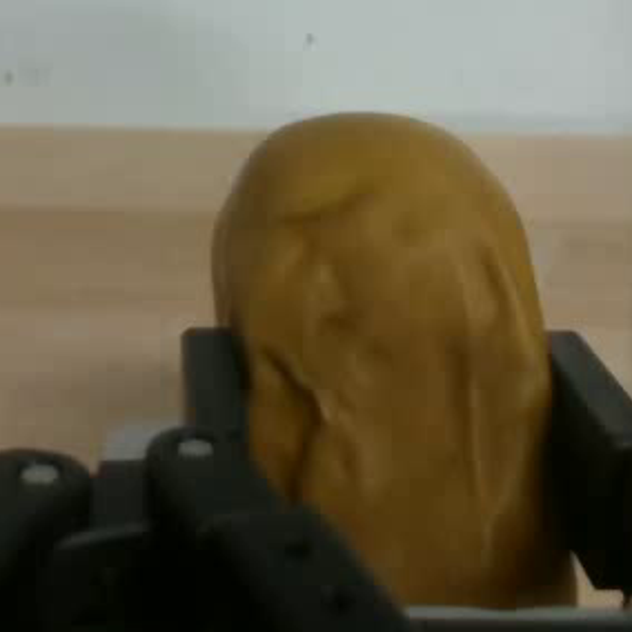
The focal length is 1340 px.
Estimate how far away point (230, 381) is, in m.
0.161
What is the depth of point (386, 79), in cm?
33.0
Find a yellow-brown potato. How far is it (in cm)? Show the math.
Location: (374, 285)
Edges: (251, 381), (546, 348)
Span in pixels = sqrt((546 - 251)**2 + (381 - 348)**2) = 297 px
Physical span ~ 3.7 cm
Depth = focal length * physical span / span in pixels = 1340 * 3.7 / 297 = 16.7 cm
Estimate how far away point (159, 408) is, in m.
0.297
